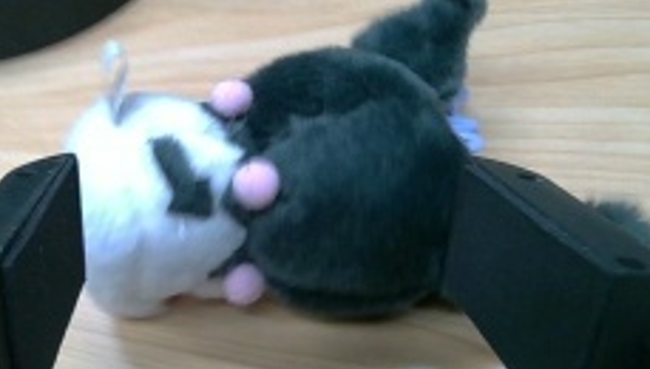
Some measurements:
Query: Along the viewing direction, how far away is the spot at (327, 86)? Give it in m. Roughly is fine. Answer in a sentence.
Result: The camera sees the spot at (327, 86) at a depth of 0.14 m.
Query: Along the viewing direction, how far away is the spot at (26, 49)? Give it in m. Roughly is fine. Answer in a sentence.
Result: The camera sees the spot at (26, 49) at a depth of 0.24 m.
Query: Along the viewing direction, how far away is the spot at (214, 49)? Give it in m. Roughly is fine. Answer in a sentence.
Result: The camera sees the spot at (214, 49) at a depth of 0.24 m.
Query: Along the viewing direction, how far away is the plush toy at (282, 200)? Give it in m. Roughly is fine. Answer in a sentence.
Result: The camera sees the plush toy at (282, 200) at a depth of 0.14 m.
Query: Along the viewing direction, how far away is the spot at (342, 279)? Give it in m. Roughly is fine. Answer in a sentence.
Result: The camera sees the spot at (342, 279) at a depth of 0.14 m.
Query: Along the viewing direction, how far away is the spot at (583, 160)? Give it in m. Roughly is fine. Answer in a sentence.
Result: The camera sees the spot at (583, 160) at a depth of 0.19 m.
